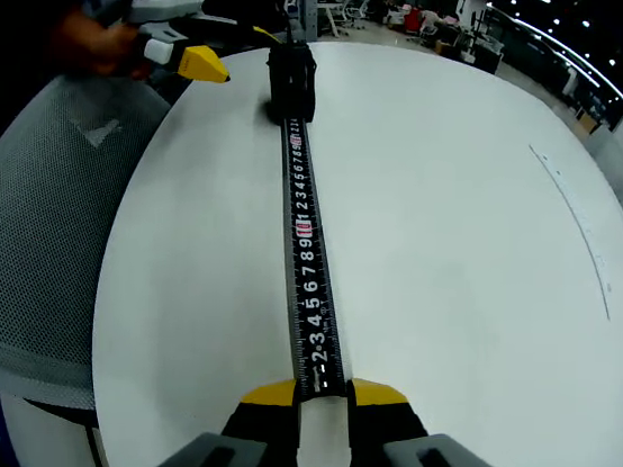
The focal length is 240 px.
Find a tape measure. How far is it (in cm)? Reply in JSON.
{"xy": [313, 322], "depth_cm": 13.0}
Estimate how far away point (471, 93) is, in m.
0.304
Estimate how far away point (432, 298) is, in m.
0.149
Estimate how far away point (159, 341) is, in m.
0.133
